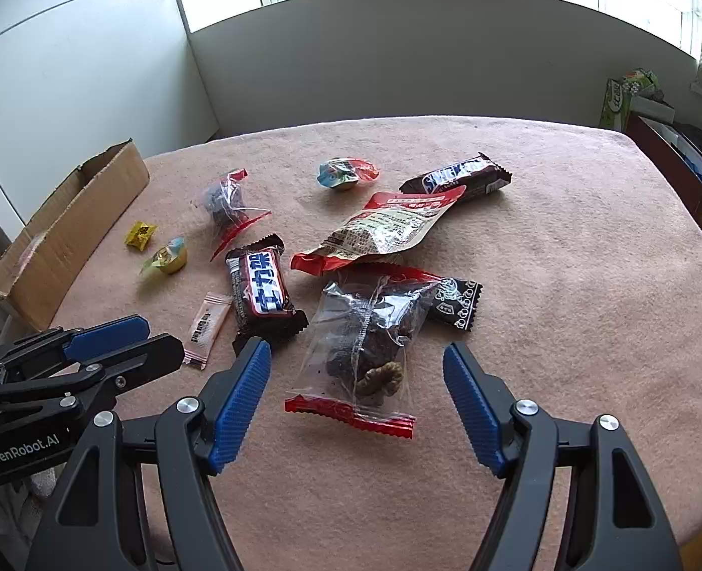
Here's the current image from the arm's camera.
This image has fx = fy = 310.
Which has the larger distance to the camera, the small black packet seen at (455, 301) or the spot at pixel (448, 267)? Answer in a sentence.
Comparing how far the small black packet seen at (455, 301) and the spot at pixel (448, 267) are from the camera, the farther is the spot at pixel (448, 267).

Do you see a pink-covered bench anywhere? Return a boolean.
true

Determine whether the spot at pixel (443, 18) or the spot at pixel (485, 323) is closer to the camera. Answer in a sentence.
Of the spot at pixel (443, 18) and the spot at pixel (485, 323), nearest the camera position is the spot at pixel (485, 323).

